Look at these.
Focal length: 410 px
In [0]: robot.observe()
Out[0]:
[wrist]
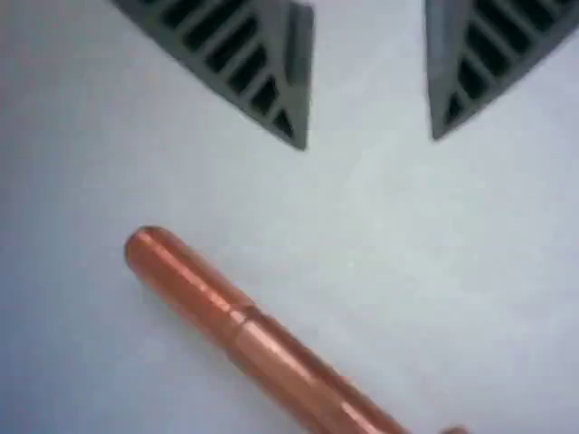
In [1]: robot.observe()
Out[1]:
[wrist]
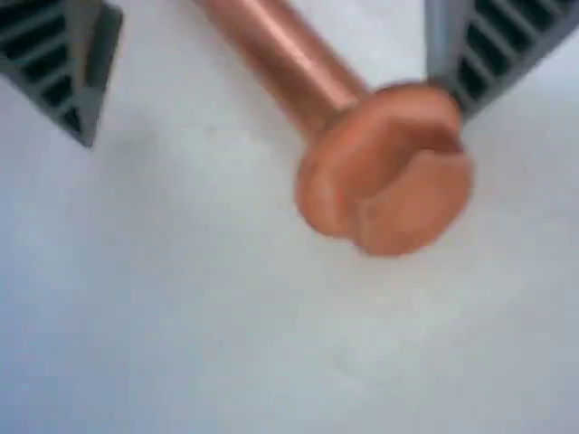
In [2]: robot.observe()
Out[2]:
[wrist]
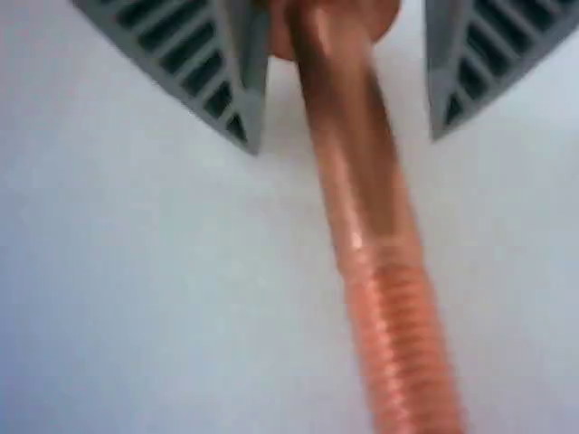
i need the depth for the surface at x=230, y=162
109 mm
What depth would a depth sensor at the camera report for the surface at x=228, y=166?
109 mm
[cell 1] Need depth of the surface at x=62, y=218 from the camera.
117 mm
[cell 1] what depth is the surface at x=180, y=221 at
119 mm
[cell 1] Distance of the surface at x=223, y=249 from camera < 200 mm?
yes
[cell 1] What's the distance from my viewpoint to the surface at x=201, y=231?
121 mm
